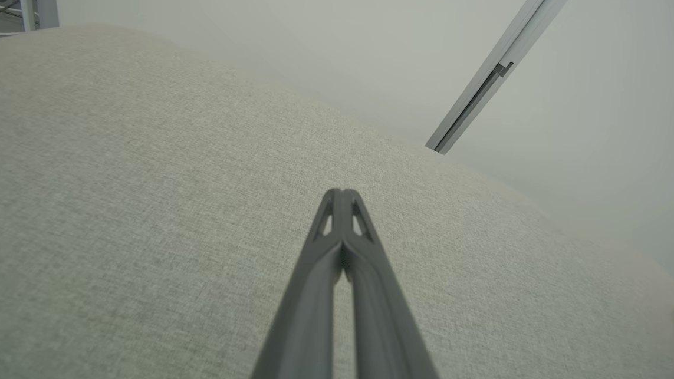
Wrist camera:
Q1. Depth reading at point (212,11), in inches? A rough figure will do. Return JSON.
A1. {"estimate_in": 24}

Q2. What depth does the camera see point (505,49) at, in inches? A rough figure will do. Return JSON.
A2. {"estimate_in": 23}

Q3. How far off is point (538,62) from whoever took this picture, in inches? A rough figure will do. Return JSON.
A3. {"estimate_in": 23}

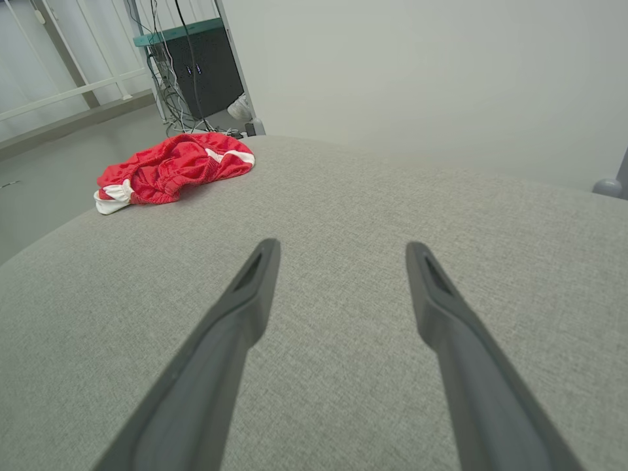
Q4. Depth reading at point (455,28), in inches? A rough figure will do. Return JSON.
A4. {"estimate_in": 21}

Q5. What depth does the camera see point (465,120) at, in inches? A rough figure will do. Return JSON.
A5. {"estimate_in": 24}

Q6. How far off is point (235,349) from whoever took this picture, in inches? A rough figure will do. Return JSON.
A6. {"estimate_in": 3}

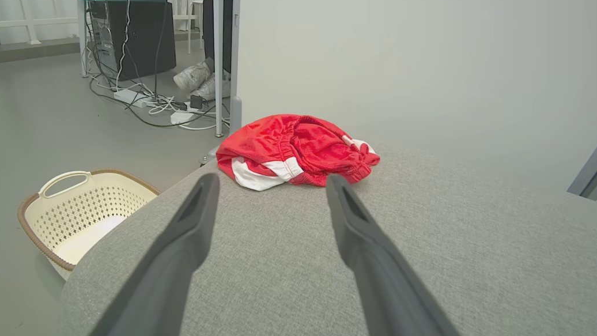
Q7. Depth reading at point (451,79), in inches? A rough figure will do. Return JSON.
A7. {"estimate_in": 28}

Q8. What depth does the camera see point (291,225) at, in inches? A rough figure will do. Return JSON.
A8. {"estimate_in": 12}

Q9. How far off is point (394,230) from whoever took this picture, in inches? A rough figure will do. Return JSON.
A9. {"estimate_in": 12}

